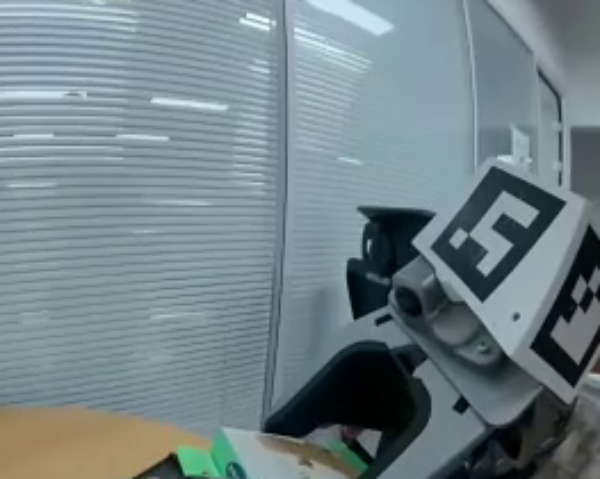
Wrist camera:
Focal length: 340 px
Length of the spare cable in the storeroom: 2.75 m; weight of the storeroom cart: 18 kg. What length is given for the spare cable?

2.75 m

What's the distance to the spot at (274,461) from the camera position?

Estimated at 6.6 inches.

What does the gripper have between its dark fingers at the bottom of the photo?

It has a green and white box-like item at its fingers.

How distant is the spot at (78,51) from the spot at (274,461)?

Estimated: 33.4 inches.

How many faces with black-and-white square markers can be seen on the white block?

Two faces

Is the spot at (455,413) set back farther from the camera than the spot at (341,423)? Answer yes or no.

no

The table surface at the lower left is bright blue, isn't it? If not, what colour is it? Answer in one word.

Tan

